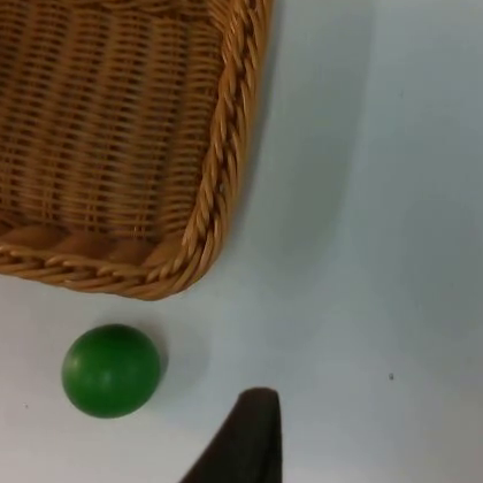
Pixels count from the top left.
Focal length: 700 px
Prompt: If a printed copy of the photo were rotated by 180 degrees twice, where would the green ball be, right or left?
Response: Left

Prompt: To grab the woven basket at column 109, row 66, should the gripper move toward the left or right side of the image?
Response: Left

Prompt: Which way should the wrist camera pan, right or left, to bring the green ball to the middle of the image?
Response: Left

